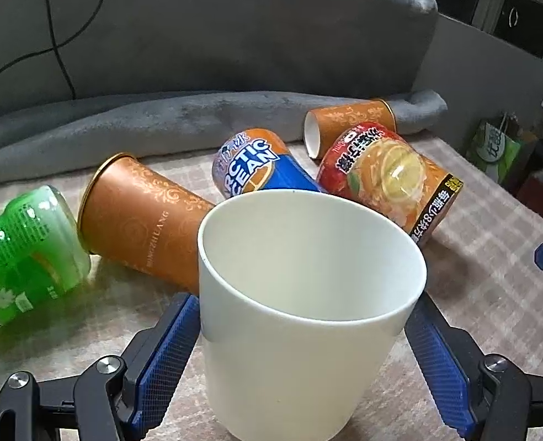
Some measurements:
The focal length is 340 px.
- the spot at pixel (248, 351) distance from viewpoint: 3.4 inches
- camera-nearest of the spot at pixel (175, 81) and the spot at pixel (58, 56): The spot at pixel (58, 56)
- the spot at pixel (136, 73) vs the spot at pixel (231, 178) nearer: The spot at pixel (231, 178)
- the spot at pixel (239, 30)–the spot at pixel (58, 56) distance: 7.4 inches
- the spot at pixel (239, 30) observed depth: 12.5 inches
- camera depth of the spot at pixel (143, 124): 11.5 inches
